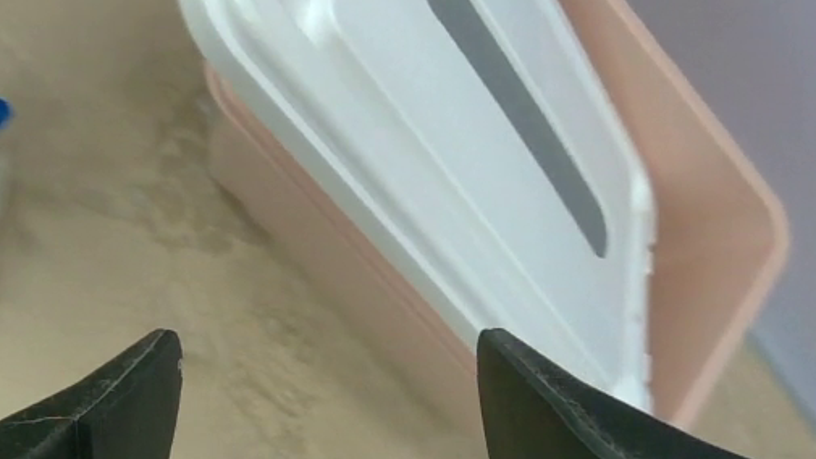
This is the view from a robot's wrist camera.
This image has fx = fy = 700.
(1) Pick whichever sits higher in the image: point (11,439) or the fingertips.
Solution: the fingertips
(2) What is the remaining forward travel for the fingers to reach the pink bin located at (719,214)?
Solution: ~7.9 inches
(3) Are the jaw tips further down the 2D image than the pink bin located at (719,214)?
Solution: yes
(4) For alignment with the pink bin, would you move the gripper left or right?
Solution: right
